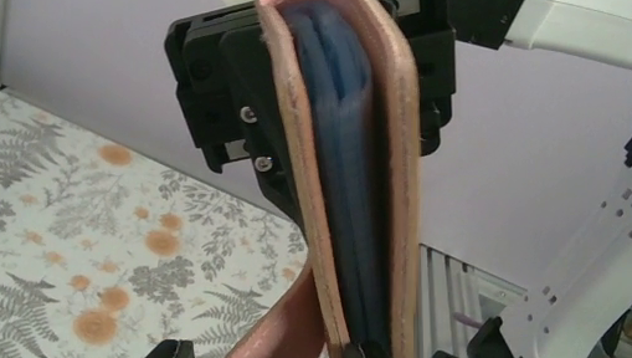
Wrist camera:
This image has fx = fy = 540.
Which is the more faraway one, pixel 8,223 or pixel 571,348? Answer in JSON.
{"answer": "pixel 8,223"}
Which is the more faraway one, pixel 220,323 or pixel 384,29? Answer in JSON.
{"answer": "pixel 220,323"}
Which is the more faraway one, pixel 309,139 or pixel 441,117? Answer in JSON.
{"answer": "pixel 441,117"}
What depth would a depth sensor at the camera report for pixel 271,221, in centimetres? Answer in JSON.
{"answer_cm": 75.2}
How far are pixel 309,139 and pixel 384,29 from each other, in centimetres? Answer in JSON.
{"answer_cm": 2.2}
